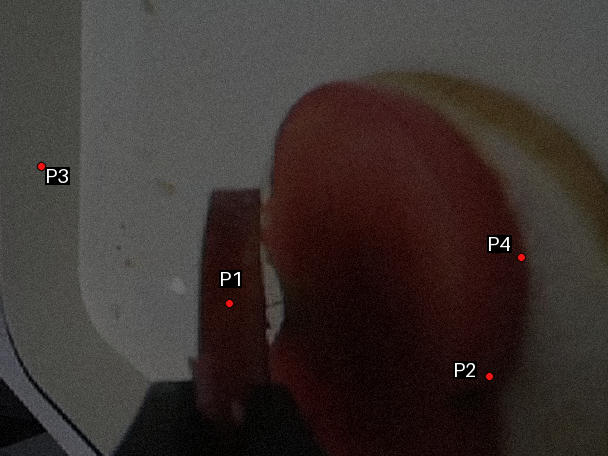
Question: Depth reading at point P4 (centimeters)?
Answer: around 13.5 centimetres

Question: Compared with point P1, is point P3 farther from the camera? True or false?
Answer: true

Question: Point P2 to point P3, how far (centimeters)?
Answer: around 16.6 centimetres

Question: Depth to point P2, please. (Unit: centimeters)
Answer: around 14.2 centimetres

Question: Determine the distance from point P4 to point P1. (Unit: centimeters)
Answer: around 4.7 centimetres

